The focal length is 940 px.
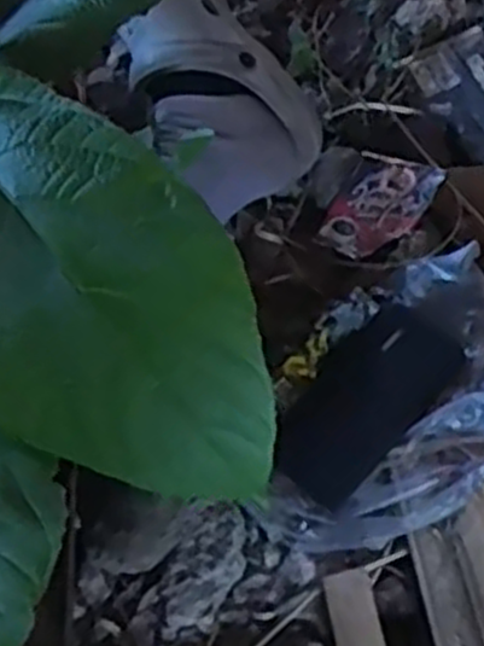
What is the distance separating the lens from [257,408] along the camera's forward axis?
407mm

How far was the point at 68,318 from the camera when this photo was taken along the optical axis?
373 mm

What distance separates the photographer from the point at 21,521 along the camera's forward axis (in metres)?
0.405

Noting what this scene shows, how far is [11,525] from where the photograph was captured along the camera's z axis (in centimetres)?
40.4

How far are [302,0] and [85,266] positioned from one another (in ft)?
2.050

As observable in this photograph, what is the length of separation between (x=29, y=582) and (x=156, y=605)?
0.273m

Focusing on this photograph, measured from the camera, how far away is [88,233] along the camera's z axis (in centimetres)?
37.0

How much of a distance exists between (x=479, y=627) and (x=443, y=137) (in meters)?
0.418

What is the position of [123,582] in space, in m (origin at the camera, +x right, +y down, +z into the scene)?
(-0.080, 0.176, 0.671)

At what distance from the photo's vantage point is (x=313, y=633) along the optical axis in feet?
2.220

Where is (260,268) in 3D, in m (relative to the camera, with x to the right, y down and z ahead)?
(0.015, -0.046, 0.787)

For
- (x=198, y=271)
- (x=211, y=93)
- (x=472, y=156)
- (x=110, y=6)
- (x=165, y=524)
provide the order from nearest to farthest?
(x=198, y=271)
(x=110, y=6)
(x=165, y=524)
(x=211, y=93)
(x=472, y=156)

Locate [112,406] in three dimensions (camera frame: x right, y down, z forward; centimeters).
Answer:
(-5.3, 3.3, 39.4)

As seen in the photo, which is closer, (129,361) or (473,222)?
(129,361)

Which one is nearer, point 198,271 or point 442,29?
point 198,271

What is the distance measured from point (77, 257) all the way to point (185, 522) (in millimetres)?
346

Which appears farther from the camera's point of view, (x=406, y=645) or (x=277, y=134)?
(x=277, y=134)

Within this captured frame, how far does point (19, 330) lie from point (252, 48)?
1.469 ft

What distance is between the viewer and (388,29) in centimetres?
88.9

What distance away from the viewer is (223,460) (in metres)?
0.414

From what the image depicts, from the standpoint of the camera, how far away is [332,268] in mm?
785

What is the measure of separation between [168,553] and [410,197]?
34.6 cm

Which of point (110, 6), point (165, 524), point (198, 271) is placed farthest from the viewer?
point (165, 524)
